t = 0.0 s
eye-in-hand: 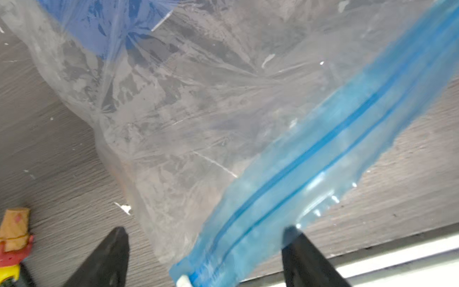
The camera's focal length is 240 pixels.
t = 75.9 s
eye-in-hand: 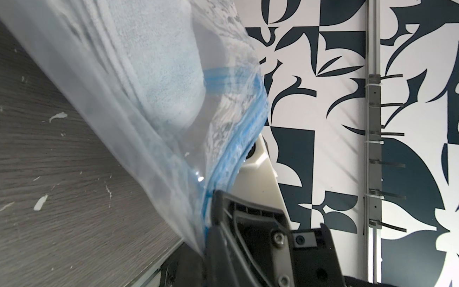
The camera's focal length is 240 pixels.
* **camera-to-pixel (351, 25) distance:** 772 mm
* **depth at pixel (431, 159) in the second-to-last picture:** 222 mm
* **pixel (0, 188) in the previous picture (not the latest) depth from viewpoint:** 259 mm
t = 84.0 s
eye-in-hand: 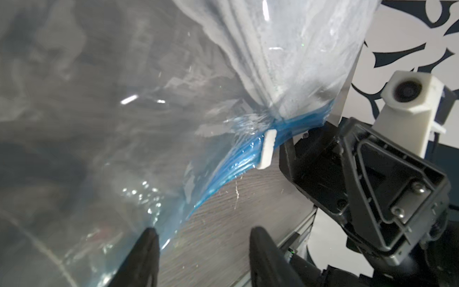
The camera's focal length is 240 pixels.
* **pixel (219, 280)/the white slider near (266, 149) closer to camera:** the white slider near (266, 149)
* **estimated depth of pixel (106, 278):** 122 mm
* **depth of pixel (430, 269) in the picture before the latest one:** 725 mm
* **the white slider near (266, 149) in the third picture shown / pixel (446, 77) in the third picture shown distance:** 679 mm
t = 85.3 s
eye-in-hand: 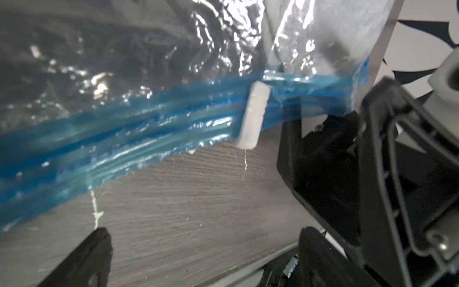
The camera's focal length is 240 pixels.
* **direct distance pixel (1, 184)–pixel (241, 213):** 215 mm
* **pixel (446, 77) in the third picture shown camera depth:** 628 mm
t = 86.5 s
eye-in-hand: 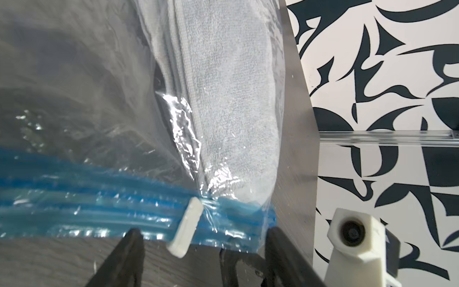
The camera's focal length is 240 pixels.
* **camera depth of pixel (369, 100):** 809 mm
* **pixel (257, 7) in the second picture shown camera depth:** 825 mm
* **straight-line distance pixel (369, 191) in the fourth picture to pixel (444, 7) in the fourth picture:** 831 mm
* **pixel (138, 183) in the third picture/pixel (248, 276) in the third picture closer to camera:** pixel (138, 183) in the third picture
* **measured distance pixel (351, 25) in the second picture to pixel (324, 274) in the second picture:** 819 mm
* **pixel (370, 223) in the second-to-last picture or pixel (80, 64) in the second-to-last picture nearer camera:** pixel (80, 64) in the second-to-last picture
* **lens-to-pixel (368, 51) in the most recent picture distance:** 667 mm
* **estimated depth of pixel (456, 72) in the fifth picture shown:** 666 mm
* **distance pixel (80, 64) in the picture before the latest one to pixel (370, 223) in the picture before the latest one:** 139 mm
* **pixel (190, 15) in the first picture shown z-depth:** 209 mm
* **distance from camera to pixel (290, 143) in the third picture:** 224 mm
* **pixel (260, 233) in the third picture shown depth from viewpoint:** 94 mm
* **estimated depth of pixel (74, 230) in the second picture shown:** 202 mm
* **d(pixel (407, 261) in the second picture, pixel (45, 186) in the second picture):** 859 mm
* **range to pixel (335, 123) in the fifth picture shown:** 928 mm
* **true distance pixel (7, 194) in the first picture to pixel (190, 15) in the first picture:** 289 mm
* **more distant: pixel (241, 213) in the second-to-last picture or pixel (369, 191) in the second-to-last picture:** pixel (241, 213) in the second-to-last picture
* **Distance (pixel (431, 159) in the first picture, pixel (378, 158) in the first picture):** 39 mm
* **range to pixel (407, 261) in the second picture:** 732 mm
